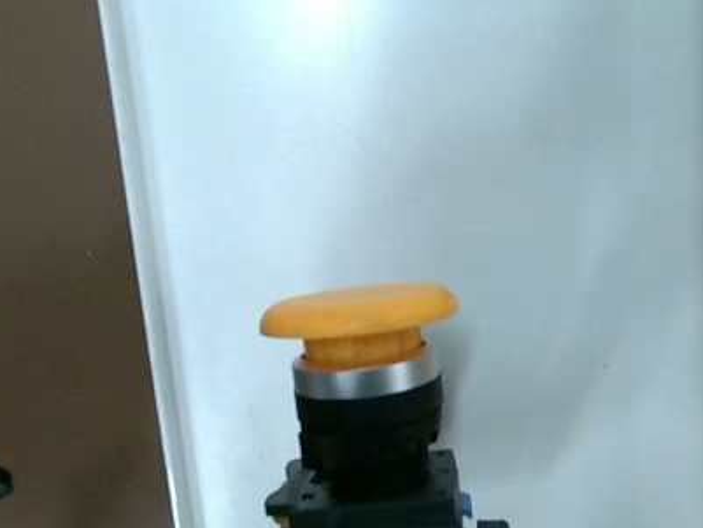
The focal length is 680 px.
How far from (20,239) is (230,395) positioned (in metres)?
0.276

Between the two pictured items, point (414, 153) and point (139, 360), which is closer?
point (414, 153)

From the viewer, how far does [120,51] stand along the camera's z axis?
0.610 feet

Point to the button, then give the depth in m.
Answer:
(362,446), 0.128 m

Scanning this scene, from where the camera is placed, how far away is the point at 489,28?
18.2 cm

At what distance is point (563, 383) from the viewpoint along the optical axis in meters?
0.190

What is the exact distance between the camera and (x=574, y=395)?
19.0cm

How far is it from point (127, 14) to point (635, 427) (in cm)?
18.0

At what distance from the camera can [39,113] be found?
0.414m

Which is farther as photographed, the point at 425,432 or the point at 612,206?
the point at 612,206

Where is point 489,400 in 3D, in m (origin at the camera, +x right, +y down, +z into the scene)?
(0.040, 0.040, 0.193)

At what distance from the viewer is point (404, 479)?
128mm

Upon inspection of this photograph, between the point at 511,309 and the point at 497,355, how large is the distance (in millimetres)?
14

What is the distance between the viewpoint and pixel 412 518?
0.402ft

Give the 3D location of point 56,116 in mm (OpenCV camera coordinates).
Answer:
(-165, -83, 413)

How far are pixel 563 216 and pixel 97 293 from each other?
317mm

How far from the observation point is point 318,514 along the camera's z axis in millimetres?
125

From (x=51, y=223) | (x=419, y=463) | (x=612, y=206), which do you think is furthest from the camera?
(x=51, y=223)
